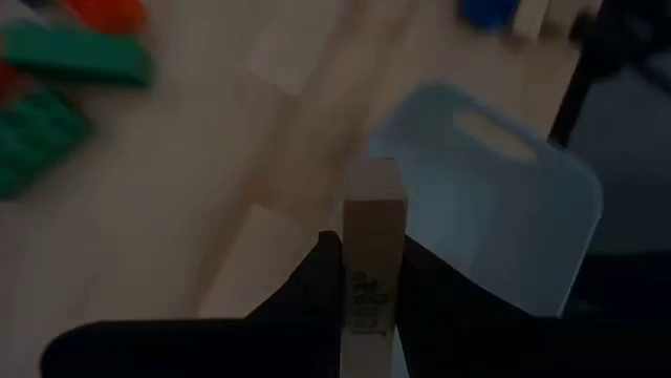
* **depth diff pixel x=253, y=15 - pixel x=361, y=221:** 156 mm
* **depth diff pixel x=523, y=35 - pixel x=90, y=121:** 57 mm
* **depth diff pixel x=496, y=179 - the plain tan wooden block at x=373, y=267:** 174 mm
